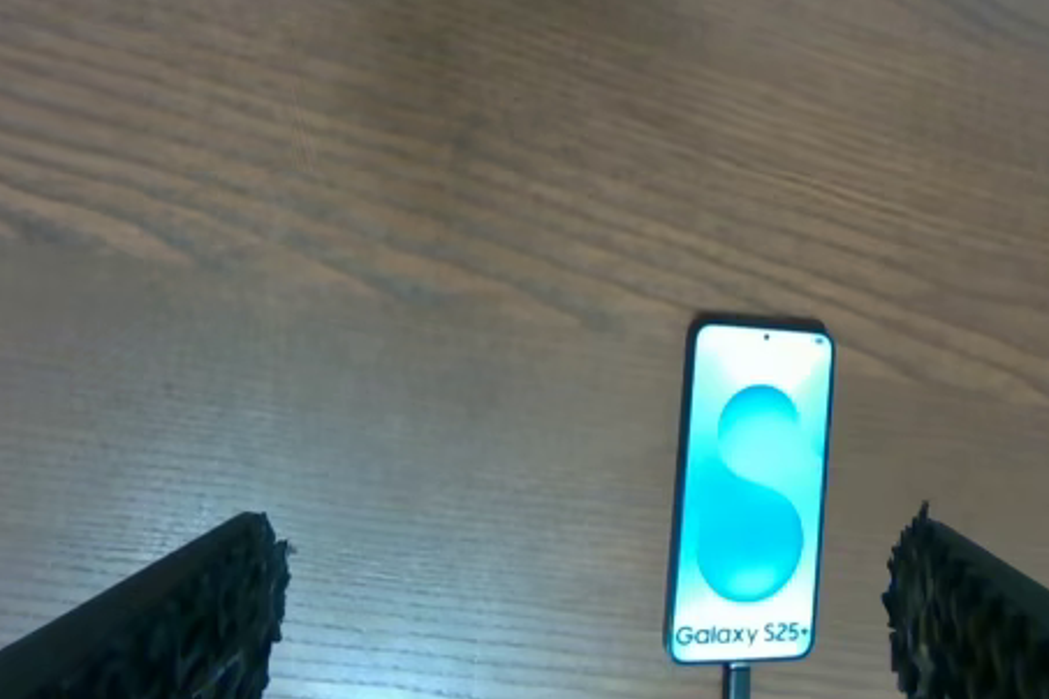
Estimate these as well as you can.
[INFO] the phone seen at 760,359 length: 15.8 cm
